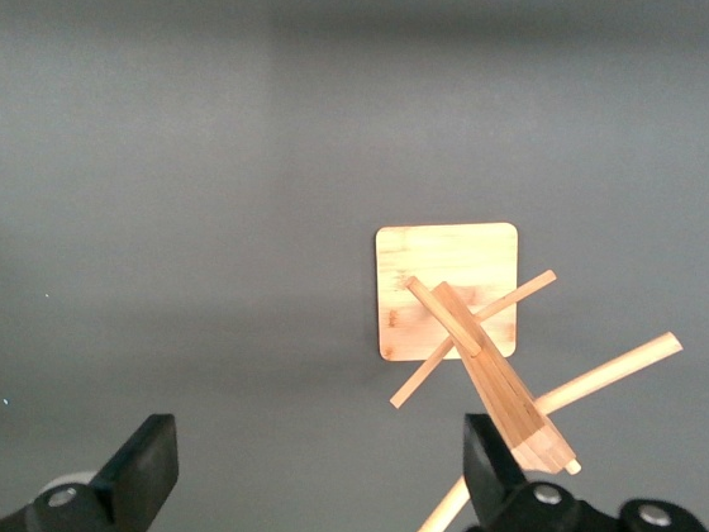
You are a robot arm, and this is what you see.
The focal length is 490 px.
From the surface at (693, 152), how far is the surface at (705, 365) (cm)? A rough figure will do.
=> My estimate is 25 cm.
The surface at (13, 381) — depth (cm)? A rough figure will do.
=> It's roughly 62 cm from the lens.
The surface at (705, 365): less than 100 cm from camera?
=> yes
